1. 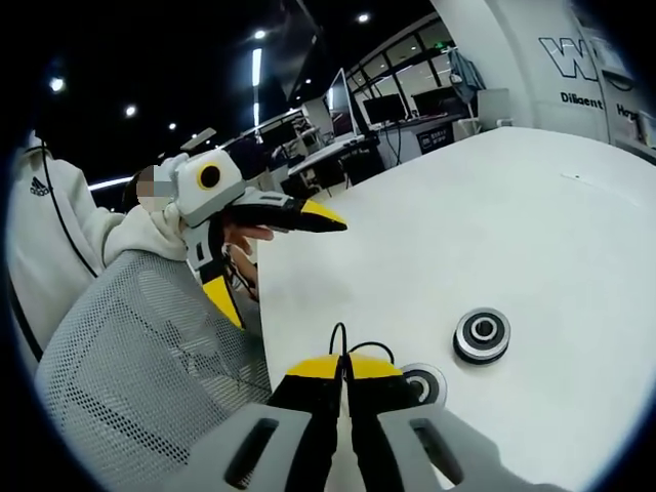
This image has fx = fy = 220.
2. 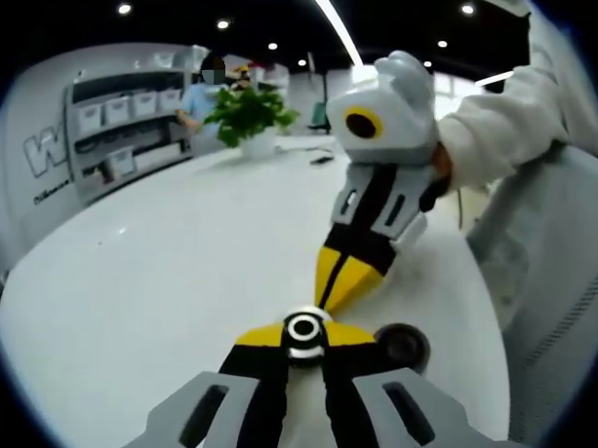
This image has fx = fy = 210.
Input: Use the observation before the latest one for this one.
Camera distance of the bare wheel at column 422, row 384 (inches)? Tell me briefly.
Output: Approximately 4.2 inches.
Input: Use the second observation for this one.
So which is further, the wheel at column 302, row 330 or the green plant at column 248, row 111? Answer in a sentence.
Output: The green plant is more distant.
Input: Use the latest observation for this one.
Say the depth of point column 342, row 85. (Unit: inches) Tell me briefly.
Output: Around 158.8 inches.
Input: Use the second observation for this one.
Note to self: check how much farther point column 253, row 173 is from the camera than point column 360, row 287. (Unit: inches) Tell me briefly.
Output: Roughly 17.5 inches.
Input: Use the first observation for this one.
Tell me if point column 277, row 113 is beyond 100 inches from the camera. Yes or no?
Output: Yes.
